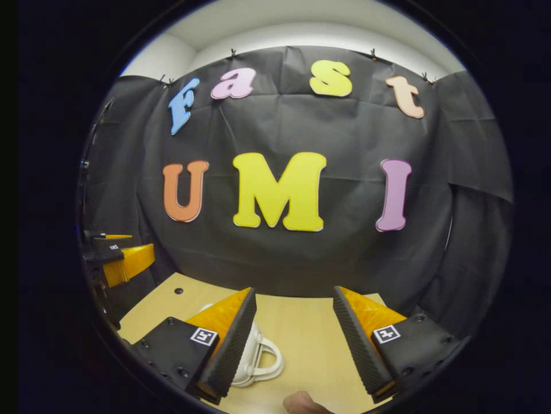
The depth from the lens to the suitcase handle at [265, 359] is 39 centimeters.
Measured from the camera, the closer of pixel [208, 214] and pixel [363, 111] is pixel [363, 111].
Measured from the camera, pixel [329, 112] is 64 centimeters away.
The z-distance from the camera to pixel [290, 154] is 69 centimeters.
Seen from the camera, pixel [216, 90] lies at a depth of 71 centimeters.
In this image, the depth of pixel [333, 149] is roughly 66 centimeters.
